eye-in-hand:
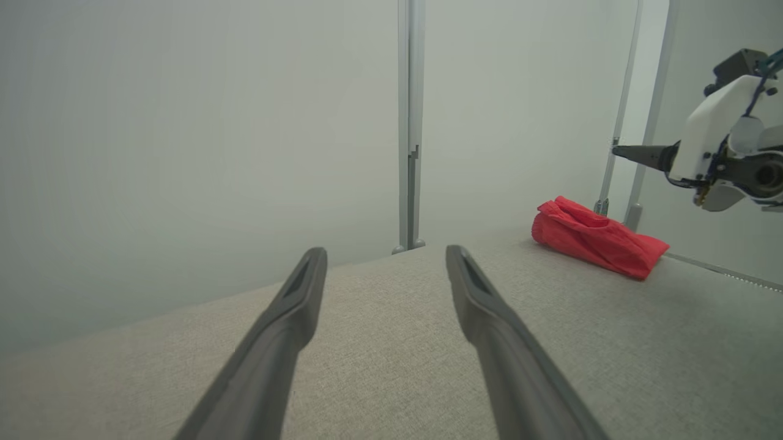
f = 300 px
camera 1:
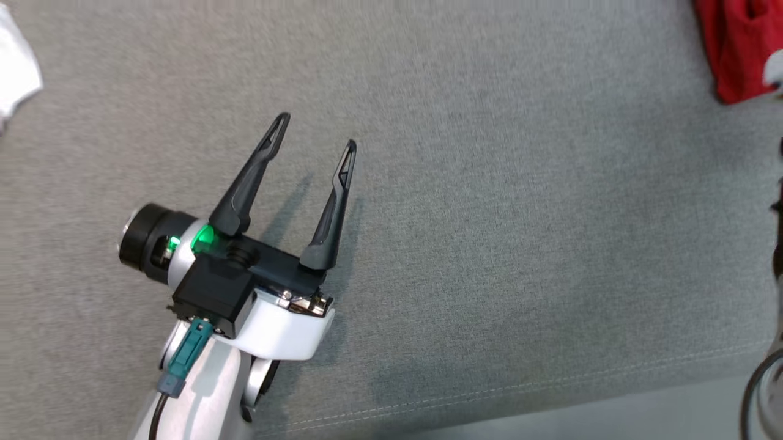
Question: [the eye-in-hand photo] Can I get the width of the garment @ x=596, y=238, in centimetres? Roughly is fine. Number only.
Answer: 6

